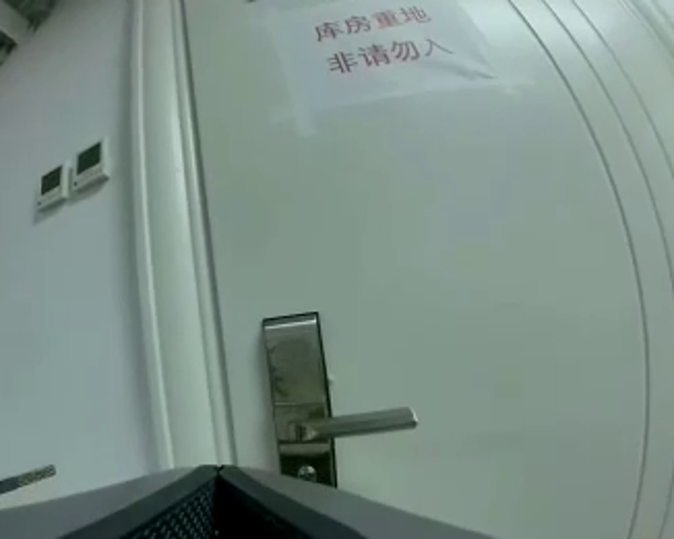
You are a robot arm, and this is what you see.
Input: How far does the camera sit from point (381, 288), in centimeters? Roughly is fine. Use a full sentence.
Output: From where the picture was taken, point (381, 288) is about 37cm away.
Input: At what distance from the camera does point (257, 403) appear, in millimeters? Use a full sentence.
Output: The range from the camera to point (257, 403) is 349mm.
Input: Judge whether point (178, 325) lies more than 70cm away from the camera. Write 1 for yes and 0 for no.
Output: 0
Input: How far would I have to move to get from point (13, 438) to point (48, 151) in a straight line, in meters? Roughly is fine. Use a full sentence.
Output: The segment joining point (13, 438) and point (48, 151) has a length of 0.62m.
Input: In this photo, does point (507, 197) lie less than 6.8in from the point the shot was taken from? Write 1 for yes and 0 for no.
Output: 0
